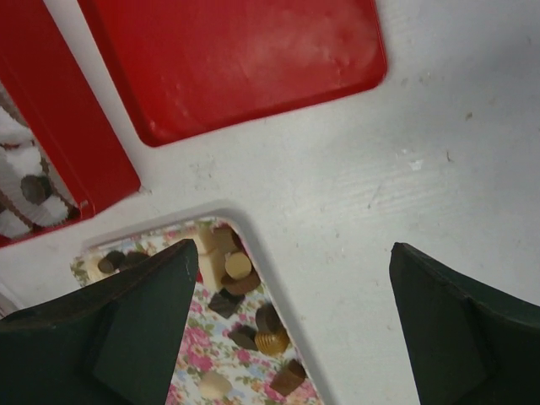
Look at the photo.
With the gripper as reference, the chocolate at pixel (224, 304) sits to the left.
With the gripper as reference, the red box at pixel (11, 25) sits to the left.
The gripper's remaining advance to be level with the chocolate at pixel (224, 304) is 6.1 centimetres.
As far as I can tell, the red box at pixel (11, 25) is 25.2 centimetres from the camera.
